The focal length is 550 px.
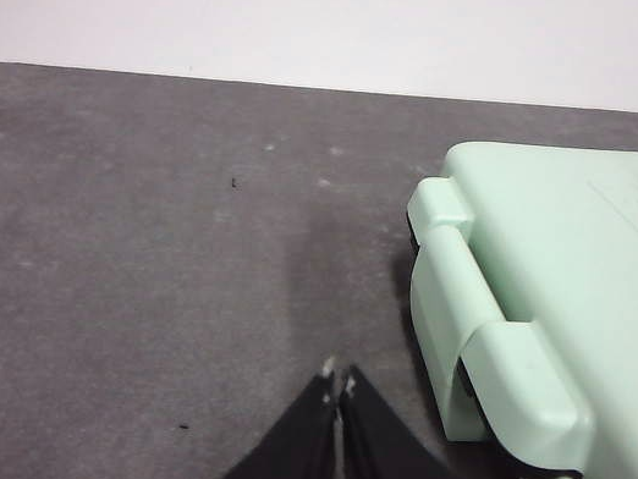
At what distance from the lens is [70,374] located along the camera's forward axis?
26.7cm

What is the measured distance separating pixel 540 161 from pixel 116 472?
0.270 meters

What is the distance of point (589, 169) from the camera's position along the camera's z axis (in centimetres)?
31.8

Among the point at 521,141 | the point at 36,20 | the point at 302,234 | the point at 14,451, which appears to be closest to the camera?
the point at 14,451

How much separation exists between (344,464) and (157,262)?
18.0 cm

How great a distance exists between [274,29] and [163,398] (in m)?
0.515

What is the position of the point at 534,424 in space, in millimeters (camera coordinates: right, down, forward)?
(66, 57, 167)

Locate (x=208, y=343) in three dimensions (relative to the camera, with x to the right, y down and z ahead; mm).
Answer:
(-58, 55, 292)

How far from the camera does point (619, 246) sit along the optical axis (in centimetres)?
24.2

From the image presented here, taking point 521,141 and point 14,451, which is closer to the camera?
point 14,451

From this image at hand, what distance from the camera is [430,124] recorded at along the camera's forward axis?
61.4 cm

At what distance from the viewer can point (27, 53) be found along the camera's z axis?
656mm

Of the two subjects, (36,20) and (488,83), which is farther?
(488,83)

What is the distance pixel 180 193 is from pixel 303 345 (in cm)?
18.7

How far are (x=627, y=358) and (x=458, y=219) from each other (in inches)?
4.38

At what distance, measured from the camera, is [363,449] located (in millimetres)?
84

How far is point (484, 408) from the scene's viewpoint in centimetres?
19.1

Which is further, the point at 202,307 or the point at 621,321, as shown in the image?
the point at 202,307

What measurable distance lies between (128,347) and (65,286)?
0.066 metres

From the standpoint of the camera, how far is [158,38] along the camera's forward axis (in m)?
0.658

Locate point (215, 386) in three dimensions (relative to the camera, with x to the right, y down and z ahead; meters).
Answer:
(-0.050, 0.071, 0.268)

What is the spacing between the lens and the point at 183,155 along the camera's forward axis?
1.593 ft

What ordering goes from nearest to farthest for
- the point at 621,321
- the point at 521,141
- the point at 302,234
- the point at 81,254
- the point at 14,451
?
the point at 621,321 < the point at 14,451 < the point at 81,254 < the point at 302,234 < the point at 521,141
